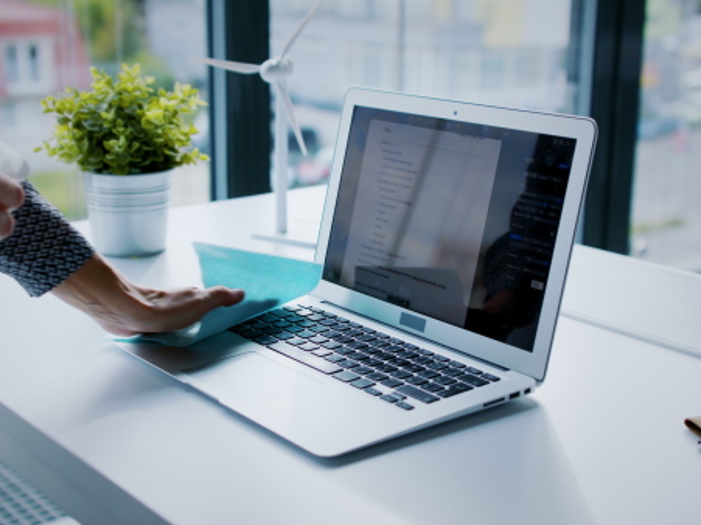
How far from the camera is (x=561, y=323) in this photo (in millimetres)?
1161

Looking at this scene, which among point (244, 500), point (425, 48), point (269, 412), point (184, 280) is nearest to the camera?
point (244, 500)

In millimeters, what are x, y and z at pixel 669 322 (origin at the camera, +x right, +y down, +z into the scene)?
(389, 73, 1158)

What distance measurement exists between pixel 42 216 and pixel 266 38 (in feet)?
3.79

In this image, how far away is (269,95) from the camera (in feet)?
6.96

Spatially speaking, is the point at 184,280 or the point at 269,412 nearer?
the point at 269,412

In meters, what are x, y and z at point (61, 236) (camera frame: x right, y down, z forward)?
(-0.31, -0.03, 1.00)

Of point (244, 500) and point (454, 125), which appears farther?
point (454, 125)

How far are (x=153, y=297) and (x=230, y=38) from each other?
3.53 feet

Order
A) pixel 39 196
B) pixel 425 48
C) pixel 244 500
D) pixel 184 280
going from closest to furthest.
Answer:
pixel 244 500 < pixel 39 196 < pixel 184 280 < pixel 425 48

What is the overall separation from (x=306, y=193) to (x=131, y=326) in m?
0.83

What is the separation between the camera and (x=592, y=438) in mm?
846

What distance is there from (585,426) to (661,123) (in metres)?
2.53

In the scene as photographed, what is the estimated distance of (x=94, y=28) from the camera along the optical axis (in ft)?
7.11

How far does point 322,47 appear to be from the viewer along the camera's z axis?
2458 millimetres

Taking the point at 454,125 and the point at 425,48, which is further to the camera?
the point at 425,48

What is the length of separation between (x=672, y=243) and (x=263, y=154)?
194cm

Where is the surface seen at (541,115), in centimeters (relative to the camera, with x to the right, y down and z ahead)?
(20, -15, 97)

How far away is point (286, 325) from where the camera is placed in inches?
42.3

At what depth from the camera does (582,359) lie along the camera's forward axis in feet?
3.43

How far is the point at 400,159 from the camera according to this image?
1109 millimetres

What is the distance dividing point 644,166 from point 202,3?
1.77 metres

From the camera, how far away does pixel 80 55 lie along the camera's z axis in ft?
7.20
